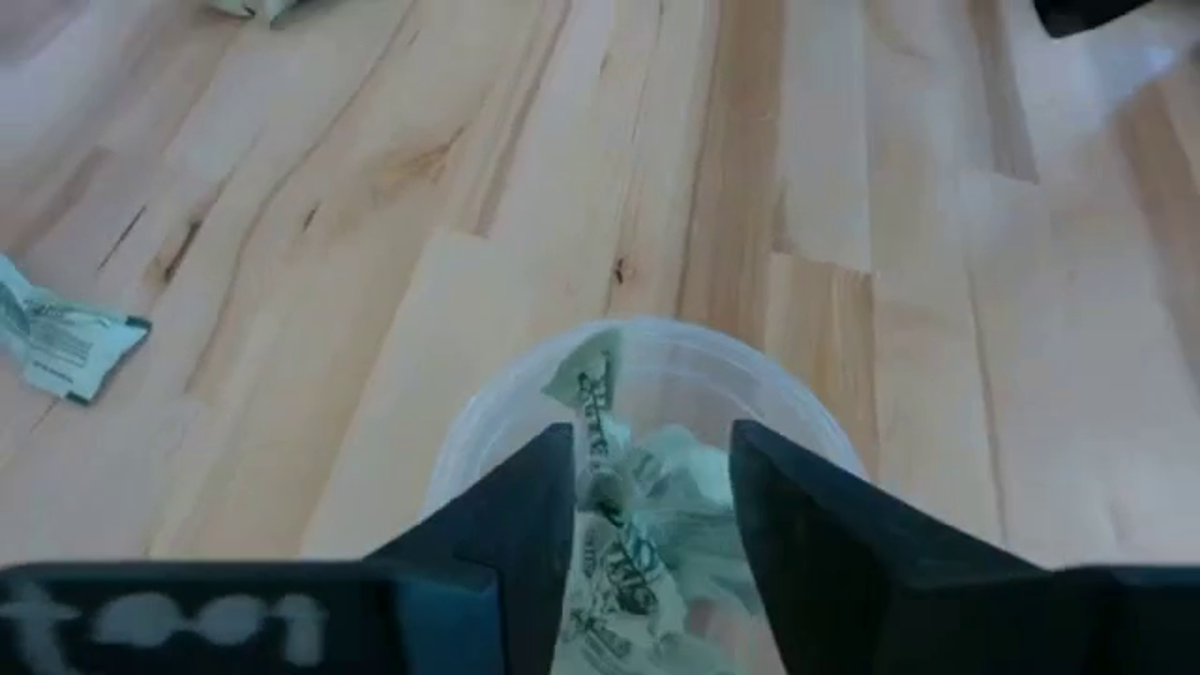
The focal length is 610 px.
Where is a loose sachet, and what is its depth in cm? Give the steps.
Pixel: (57, 338)
Edge pixels: (33, 385), (71, 301)
Apparent span = sqrt((71 - 33)**2 + (385 - 301)**2) = 92 px
Real span ~ 2.8 cm
Depth = focal length * real span / apparent span = 610 * 2.8 / 92 = 18.6 cm
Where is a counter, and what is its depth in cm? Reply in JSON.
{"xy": [377, 225], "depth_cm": 22.9}
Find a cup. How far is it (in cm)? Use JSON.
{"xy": [647, 402], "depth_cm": 17.6}
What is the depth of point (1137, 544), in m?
0.21
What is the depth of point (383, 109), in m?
0.26
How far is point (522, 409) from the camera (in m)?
0.15
